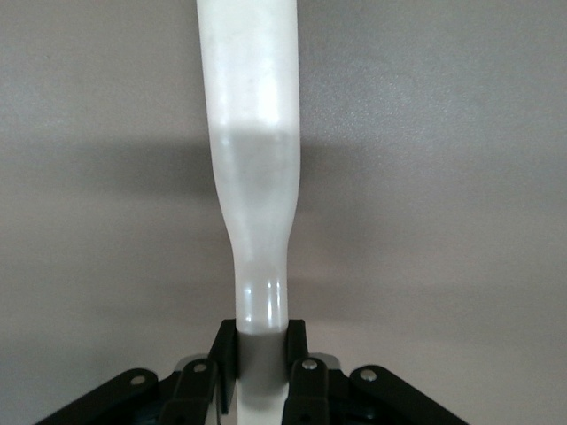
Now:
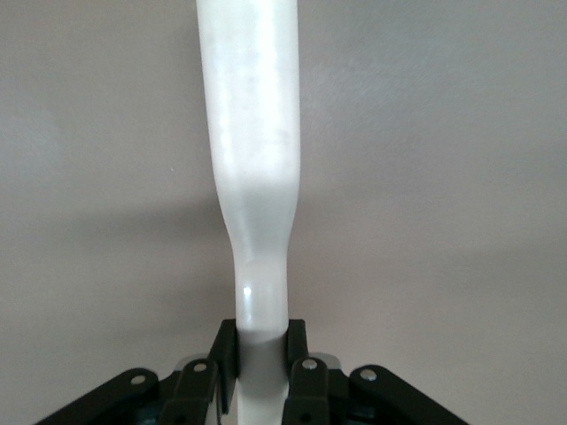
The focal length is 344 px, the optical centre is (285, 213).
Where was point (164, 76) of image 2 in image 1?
[228, 274]
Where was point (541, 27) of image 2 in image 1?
out of view
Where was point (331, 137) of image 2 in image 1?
[400, 367]
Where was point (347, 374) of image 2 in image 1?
on the gripper
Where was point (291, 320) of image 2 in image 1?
on the gripper
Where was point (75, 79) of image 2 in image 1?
[128, 257]
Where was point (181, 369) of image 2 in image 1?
on the gripper
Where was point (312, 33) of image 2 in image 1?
[405, 262]
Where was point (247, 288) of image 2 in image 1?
moved
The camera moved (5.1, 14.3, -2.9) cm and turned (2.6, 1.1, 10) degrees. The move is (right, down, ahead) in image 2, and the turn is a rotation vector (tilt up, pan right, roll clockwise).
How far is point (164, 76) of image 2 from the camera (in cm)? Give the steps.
Same point in image 1: (228, 274)
Lens distortion: small
Corrected for the turn = (228, 274) rotated by (-2.6, -1.1, -10) degrees = (234, 300)
Parallax in y = 300 - 76 = 224 px
Pixels from centre = 300 - 213 = 87 px
Depth = (focal length * move down - pixels from centre * move ahead) / parallax = (344 * 14.3 - 87 * (-2.9)) / 224 = (4919.2 - (-252.3)) / 224 = 5171.5 / 224 = 23.1 cm
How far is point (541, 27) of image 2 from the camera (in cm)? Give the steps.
Same point in image 1: out of view, so can't triangulate
Estimated depth ~ 21.9 cm
